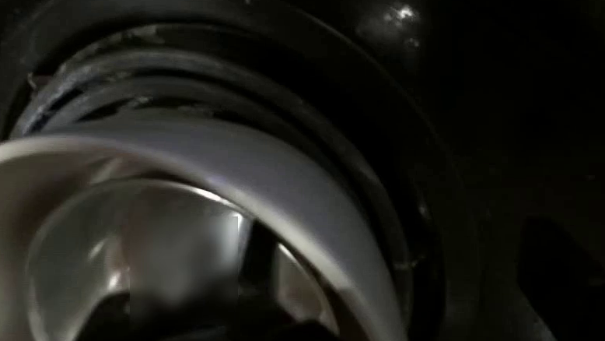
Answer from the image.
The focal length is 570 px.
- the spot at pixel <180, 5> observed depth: 20.8 cm.
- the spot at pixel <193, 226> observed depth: 23.8 cm.
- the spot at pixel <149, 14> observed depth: 21.2 cm.
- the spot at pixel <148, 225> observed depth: 24.0 cm.
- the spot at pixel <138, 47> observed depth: 21.3 cm.
